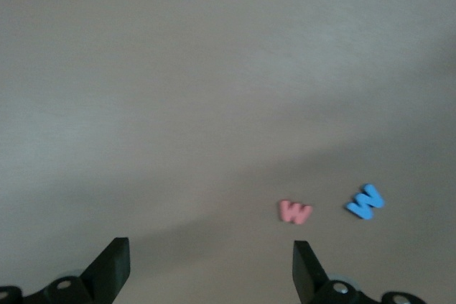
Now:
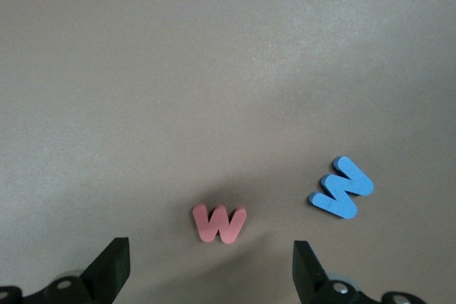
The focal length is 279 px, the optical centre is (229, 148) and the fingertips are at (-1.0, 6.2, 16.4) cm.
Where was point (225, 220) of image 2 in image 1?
[298, 210]
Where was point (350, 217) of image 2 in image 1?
[368, 218]
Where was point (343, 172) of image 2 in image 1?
[367, 192]
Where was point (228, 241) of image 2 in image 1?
[298, 222]
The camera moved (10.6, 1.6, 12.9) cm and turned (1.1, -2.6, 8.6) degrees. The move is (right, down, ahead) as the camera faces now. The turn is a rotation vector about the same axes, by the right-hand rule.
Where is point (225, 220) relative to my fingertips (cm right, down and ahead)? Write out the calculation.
In image 1: (298, 210)
Lens distortion: small
Corrected for the turn = (298, 210) rotated by (-1.1, 2.6, -8.6) degrees = (321, 204)
Shift in x = 321 - 225 = 96 px
Pixels from centre = 321 - 229 = 92 px
Depth = (focal length * move right - pixels from centre * move ahead) / shift = (279 * 10.6 - 92 * 12.9) / 96 = (2957.4 - 1186.8) / 96 = 1770.6 / 96 = 18.4 cm
Right of the camera = (x - centre x) * depth / focal length = (225 - 229) * 18.4 / 279 = -0.3 cm
Down from the camera = (y - centre y) * depth / focal length = (220 - 148) * 18.4 / 279 = 4.7 cm
Offset = (right, down, depth) - fingertips = (-0.3, 4.7, 18.4) - (-1.0, 6.2, 16.4) = (0.7, -1.5, 2.0) cm
Would the fingertips close on that exact spot? no
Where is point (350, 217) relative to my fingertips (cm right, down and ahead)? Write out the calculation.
In image 1: (368, 218)
Lens distortion: small
Corrected for the turn = (368, 218) rotated by (-1.1, 2.6, -8.6) degrees = (394, 202)
Shift in x = 394 - 350 = 44 px
Pixels from centre = 394 - 229 = 165 px
Depth = (focal length * move right - pixels from centre * move ahead) / shift = (279 * 10.6 - 165 * 12.9) / 44 = (2957.4 - 2128.5) / 44 = 828.9 / 44 = 18.8 cm
Right of the camera = (x - centre x) * depth / focal length = (350 - 229) * 18.8 / 279 = 8.2 cm
Down from the camera = (y - centre y) * depth / focal length = (217 - 148) * 18.8 / 279 = 4.6 cm
Offset = (right, down, depth) - fingertips = (8.2, 4.6, 18.8) - (-1.0, 6.2, 16.4) = (9.2, -1.6, 2.4) cm
Would the fingertips close on that exact spot? no
